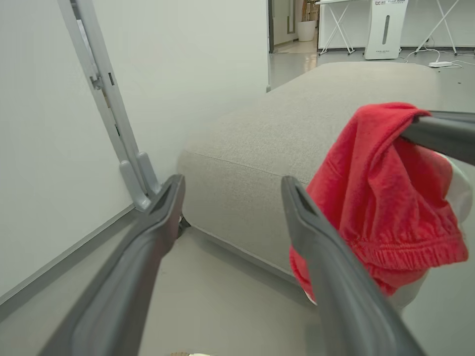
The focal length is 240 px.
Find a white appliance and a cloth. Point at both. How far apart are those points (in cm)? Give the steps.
White appliance: pixel (374, 53), depth ≈ 283.7 cm
Cloth: pixel (378, 188), depth ≈ 12.8 cm
Difference across the image ≈ 219.8 cm
Depth difference = 283.7 − 12.8 = 270.9 cm
Total distance = √(difference across the image² + depth difference²) = √(219.8² + 270.9²) = 348.9 cm
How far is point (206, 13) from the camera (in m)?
0.92
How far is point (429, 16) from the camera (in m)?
2.77
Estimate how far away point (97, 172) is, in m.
0.72
